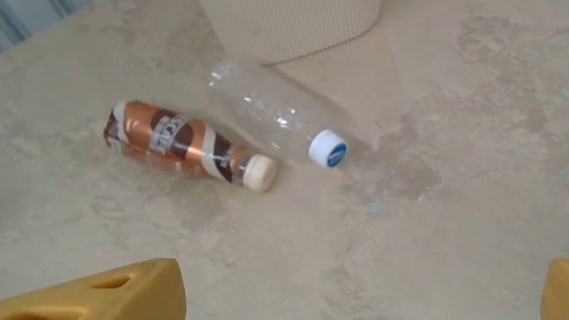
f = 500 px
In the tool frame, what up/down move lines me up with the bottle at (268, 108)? down: 14.4 cm
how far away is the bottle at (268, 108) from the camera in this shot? about 47.0 cm
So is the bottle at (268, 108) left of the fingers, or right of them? left
